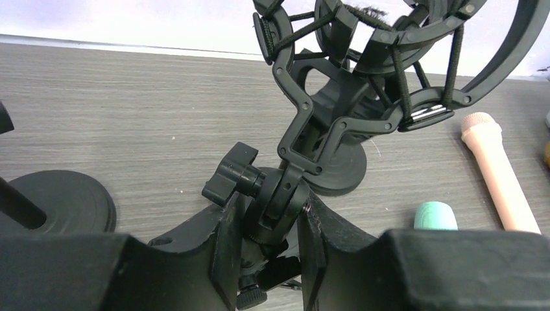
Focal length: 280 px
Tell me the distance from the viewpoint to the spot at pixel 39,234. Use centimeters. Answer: Depth: 22.9 centimeters.
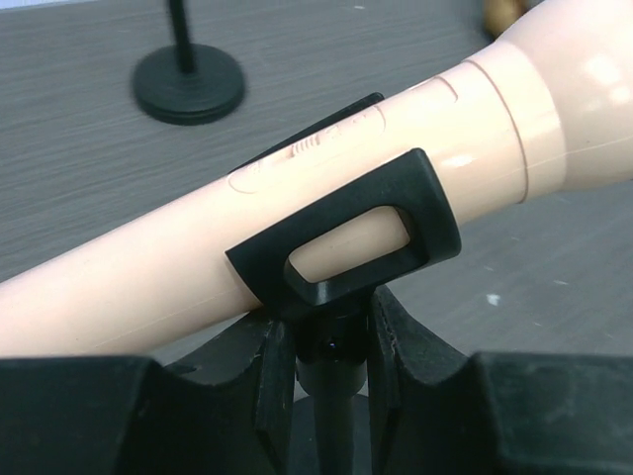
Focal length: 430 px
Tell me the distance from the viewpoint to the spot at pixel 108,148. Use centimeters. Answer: Depth: 37.6 centimeters.
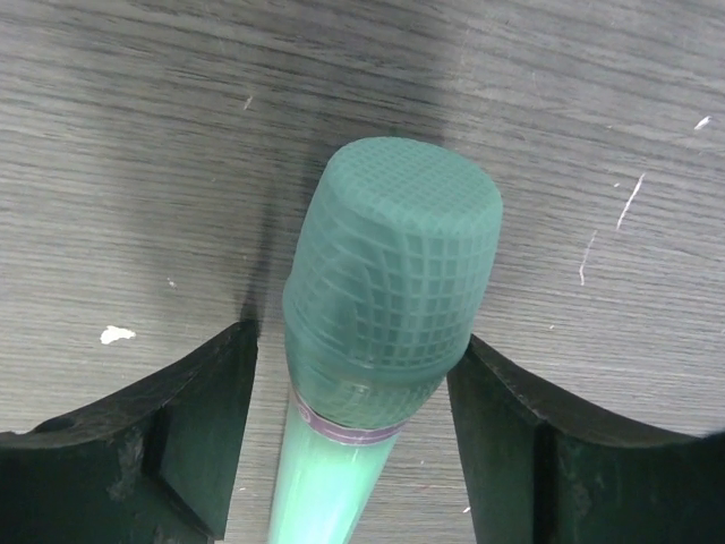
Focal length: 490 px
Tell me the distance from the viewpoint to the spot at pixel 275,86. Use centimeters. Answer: Depth: 10.7 centimeters.
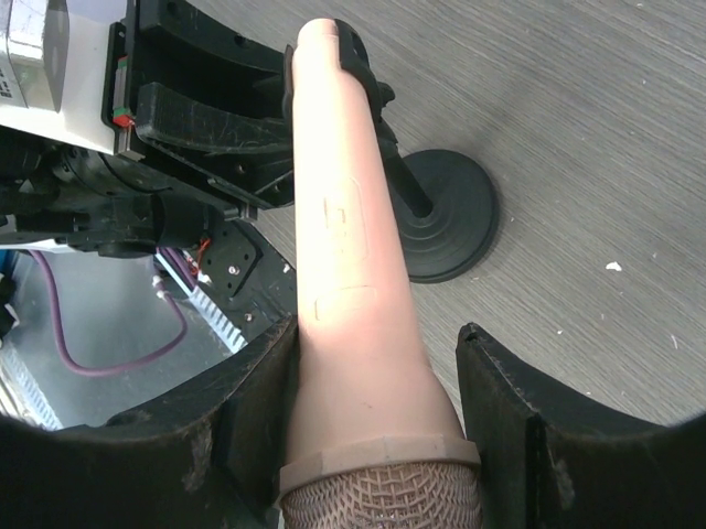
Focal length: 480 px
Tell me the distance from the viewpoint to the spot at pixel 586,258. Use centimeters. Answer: Depth: 34.0 centimeters.
